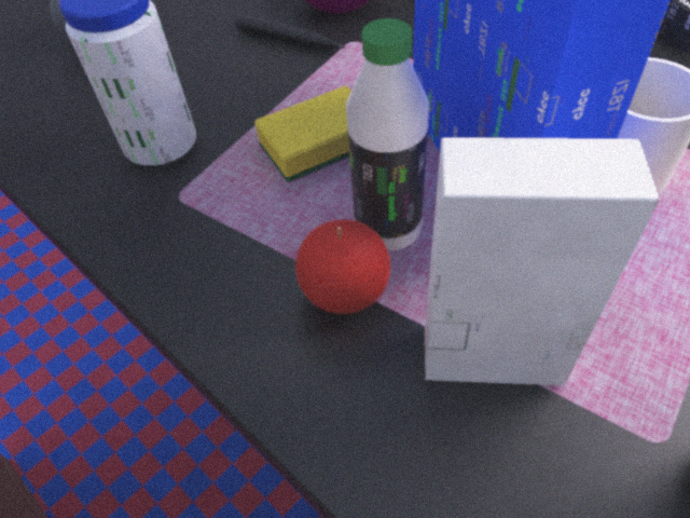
If you stretched a string from the sponge at (x=306, y=135) straight to the box at (x=528, y=253), how long would it be in inches? 11.1
Which object lies further away from the lens, the point at (x=349, y=319) or the sponge at (x=306, y=135)? sponge at (x=306, y=135)
Please determine how far apart the point at (x=647, y=13) and the bottle at (x=388, y=135) are. [inches] 6.1
Is the bottle at (x=388, y=135) nearer than 6 inches to the camera or not? Nope
Please tell me the depth of the box at (x=528, y=253) as seen from the camera. [inches] 11.2
Measure the point at (x=413, y=133) to the point at (x=281, y=145), straight line. [inches] 6.4
I'm trying to figure out if the point at (x=647, y=13) or the point at (x=413, y=133) is closer to the camera. Which? point at (x=647, y=13)
